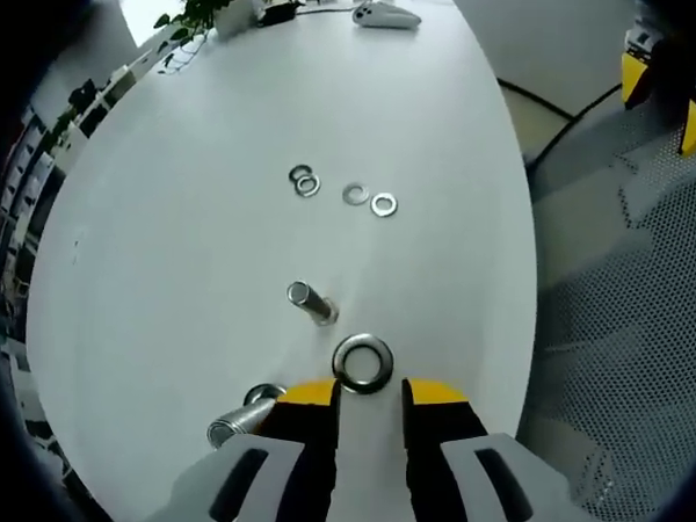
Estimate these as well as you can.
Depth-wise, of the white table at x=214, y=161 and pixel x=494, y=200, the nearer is pixel x=494, y=200.
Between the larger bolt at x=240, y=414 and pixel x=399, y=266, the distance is 12.7 cm.
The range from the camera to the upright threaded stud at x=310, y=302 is 10.0 cm.
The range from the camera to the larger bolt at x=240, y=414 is 8.1 cm.
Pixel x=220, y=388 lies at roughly 13.9 cm from the camera.
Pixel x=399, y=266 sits 15.9 cm from the camera.
